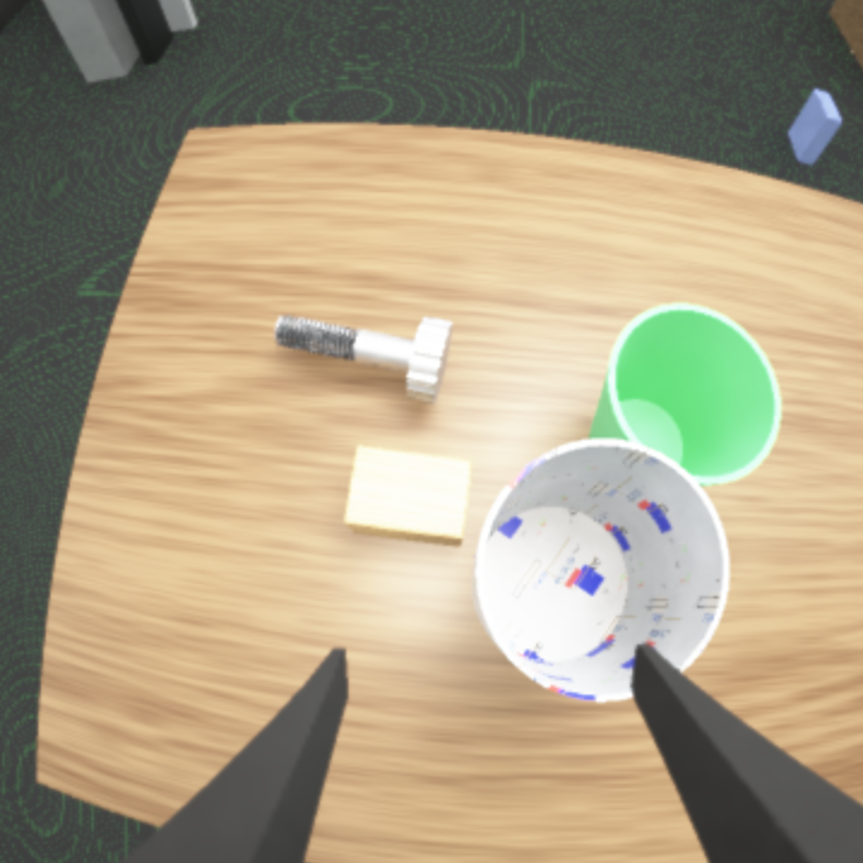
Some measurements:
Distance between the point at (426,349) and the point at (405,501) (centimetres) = 8
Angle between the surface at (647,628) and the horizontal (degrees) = 88
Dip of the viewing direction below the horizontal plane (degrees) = 72
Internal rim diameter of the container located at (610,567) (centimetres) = 9
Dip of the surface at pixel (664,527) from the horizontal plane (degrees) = 88
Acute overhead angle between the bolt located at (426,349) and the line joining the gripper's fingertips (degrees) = 13
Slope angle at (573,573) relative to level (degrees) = 0
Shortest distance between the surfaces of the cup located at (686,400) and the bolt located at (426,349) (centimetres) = 9
